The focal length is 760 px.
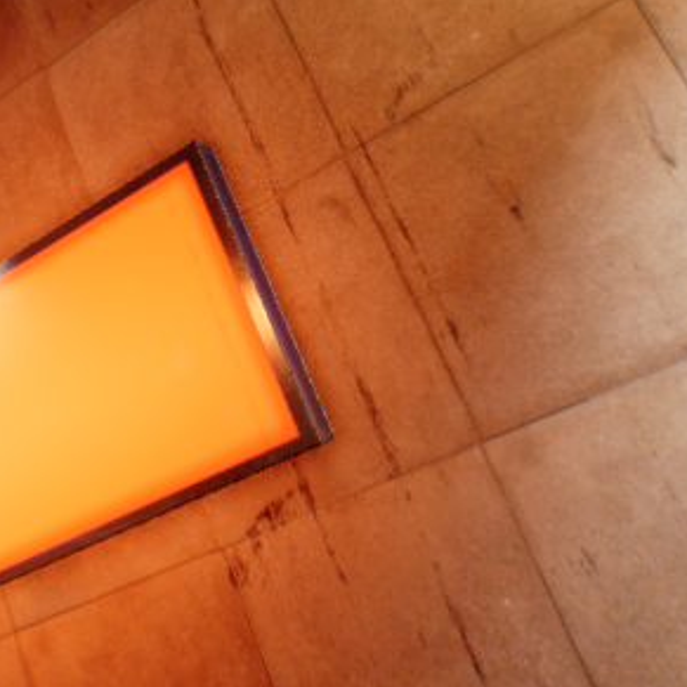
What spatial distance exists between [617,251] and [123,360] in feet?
8.27

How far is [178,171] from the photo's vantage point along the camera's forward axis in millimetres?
3864

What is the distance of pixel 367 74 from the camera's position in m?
3.66

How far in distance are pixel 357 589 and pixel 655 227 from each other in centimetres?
217

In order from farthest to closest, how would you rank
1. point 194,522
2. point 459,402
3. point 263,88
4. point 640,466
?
point 194,522 > point 263,88 > point 459,402 > point 640,466

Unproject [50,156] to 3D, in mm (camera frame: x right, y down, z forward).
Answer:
(-1795, -1146, 4399)

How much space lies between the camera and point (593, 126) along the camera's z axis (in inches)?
131

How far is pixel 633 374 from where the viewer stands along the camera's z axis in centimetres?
336

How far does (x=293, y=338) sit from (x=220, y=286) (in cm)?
46

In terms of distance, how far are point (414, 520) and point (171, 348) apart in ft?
4.82

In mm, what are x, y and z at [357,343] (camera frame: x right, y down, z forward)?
(62, -23, 3791)

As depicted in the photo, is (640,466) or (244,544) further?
(244,544)

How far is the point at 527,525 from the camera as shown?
11.7ft

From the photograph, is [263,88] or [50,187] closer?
[263,88]

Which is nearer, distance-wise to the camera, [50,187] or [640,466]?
[640,466]

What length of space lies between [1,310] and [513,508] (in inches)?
118

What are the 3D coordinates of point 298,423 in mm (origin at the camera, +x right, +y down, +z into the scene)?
(-223, 357, 3720)

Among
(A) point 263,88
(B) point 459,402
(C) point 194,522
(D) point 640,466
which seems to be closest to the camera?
(D) point 640,466

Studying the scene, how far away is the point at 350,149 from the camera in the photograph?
3727 mm

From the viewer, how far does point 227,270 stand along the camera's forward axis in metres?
3.80

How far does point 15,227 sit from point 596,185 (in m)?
3.37

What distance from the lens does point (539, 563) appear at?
3571 millimetres

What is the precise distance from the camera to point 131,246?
4.00m
